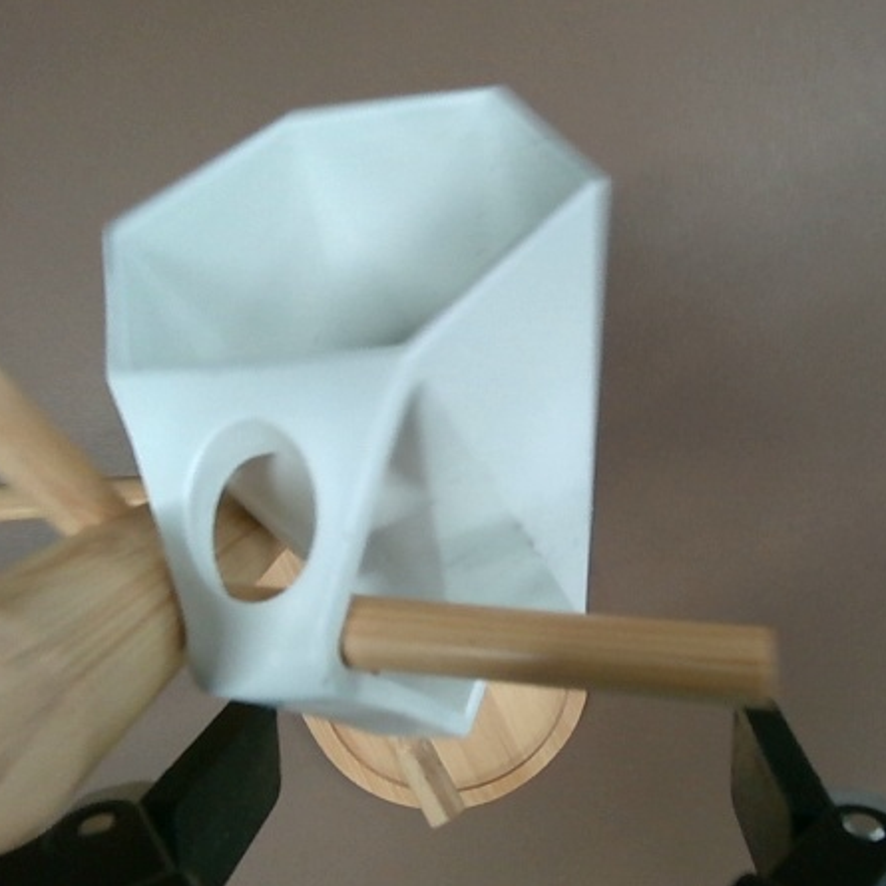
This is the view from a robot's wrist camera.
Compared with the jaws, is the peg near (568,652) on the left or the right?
Right.
